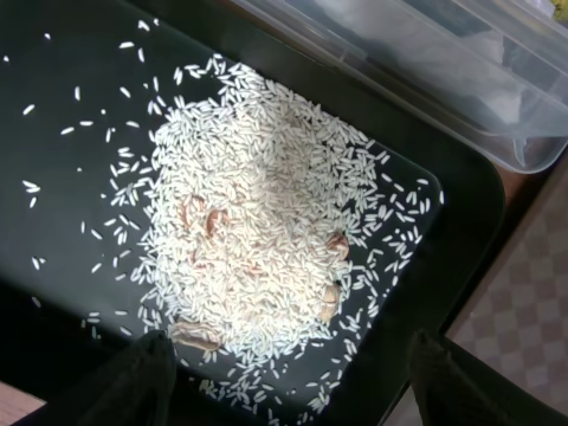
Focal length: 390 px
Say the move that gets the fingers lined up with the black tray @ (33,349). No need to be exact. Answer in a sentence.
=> I'd say 125 millimeters left and 70 millimeters down.
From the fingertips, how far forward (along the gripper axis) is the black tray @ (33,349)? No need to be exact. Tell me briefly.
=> About 68 millimeters, forward only.
